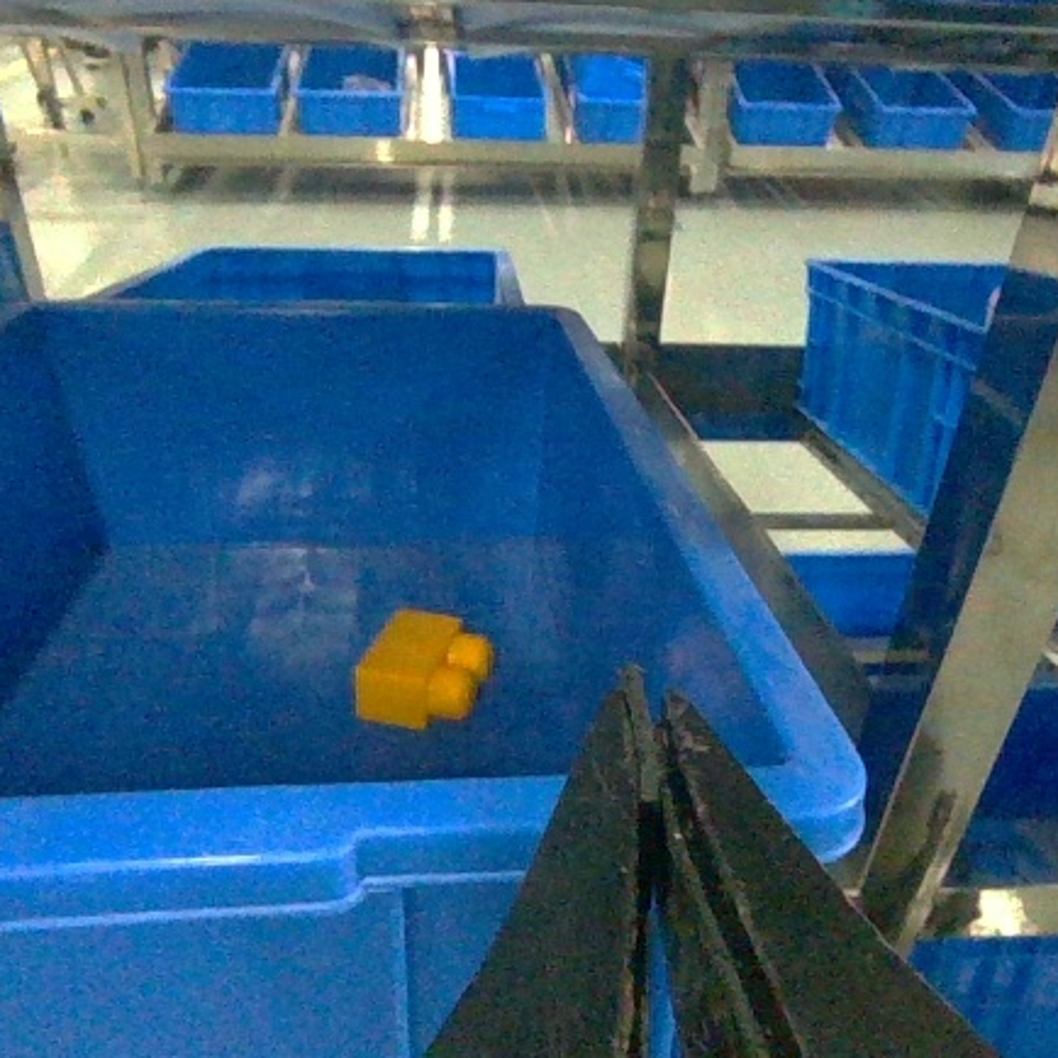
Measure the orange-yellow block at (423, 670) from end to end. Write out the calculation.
True size ≈ 6.3 cm
Edge pixels: (365, 661), (483, 680)
Size in pixels = √((483 - 365)² + (680 - 661)²) = 120 px
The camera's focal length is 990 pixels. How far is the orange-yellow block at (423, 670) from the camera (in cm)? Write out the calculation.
Distance = focal length · true size / size in pixels = 990 · 6.3 / 120 = 52.0 cm
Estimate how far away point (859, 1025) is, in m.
0.06
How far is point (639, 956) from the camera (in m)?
0.07
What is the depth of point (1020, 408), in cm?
30.2
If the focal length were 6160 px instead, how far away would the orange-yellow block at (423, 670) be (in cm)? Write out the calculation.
Distance = focal length · true size / size in pixels = 6160 · 6.3 / 120 = 323.4 cm
